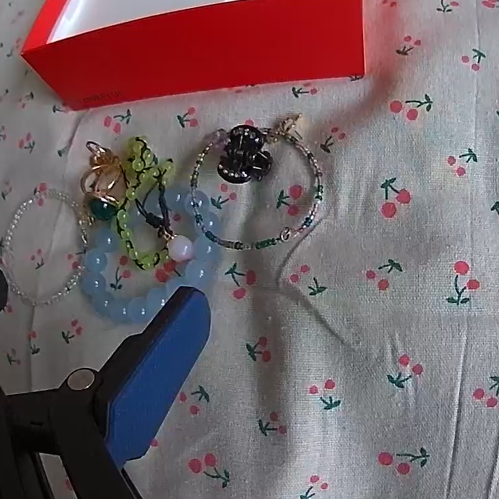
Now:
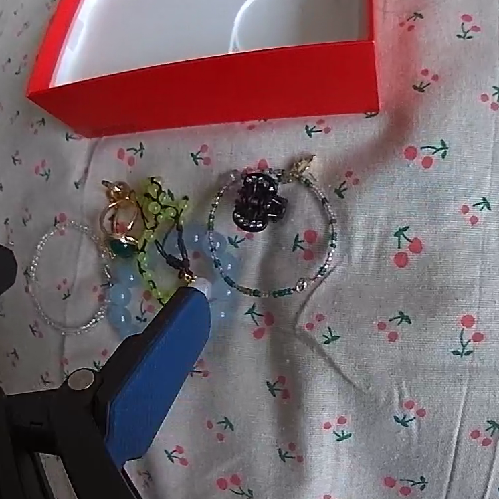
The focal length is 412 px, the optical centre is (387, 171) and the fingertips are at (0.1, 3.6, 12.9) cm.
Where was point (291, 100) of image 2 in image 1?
[280, 62]
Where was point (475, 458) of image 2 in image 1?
[481, 422]
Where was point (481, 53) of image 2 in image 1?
[460, 23]
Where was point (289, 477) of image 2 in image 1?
[271, 454]
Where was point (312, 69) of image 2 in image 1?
[301, 21]
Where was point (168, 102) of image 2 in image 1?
[159, 60]
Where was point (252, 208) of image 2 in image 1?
[238, 160]
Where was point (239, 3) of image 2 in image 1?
out of view
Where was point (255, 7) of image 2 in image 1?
out of view
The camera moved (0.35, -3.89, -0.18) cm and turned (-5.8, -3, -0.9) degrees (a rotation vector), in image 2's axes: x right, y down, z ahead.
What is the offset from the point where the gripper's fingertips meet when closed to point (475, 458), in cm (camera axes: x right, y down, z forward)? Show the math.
Match in image 1: (481, 422)
Lens distortion: too large to triangulate
Depth ~ 13.7 cm
Right of the camera ~ 3.6 cm
Down from the camera ~ 11.8 cm
Offset = (right, down, depth) - fingertips = (3.6, 11.8, 13.7) - (0.1, 3.6, 12.9) = (3.5, 8.2, 0.8) cm
Between the fingers? no
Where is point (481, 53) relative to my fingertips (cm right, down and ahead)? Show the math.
Match in image 1: (460, 23)
Lens distortion: small
Without the rotation = (460, 23) rotated by (5.8, 3, 0.9) degrees = (489, -27)
Disparity in y = -27 - 53 = -80 px
Pixels from centre = -27 - 171 = -198 px
Depth = (focal length * move down - pixels from centre * move ahead) / disparity = (412 * (-3.89) - (-198) * (-0.18)) / (-80) = (-1602.68 - 35.64) / (-80) = -1638.32 / (-80) = 20.5 cm
Right of the camera ~ 4.9 cm
Down from the camera ~ -6.2 cm
Offset = (right, down, depth) - fingertips = (4.9, -6.2, 20.5) - (0.1, 3.6, 12.9) = (4.8, -9.8, 7.6) cm
Between the fingers? no
